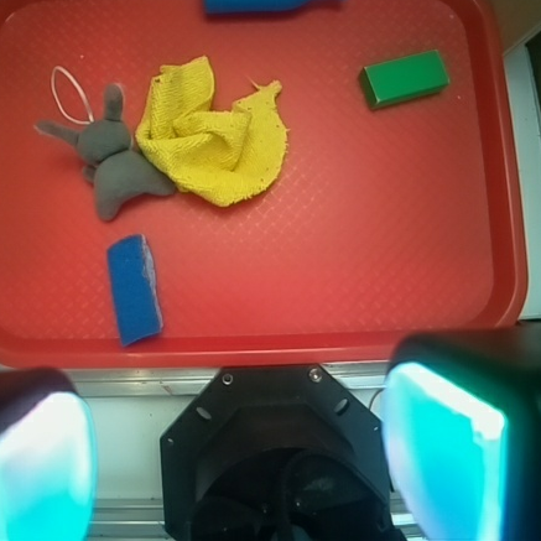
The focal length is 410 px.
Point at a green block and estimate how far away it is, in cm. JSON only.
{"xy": [406, 77], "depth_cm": 30.7}
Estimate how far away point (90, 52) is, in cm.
32.2
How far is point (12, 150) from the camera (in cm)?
31.7
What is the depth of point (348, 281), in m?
0.31
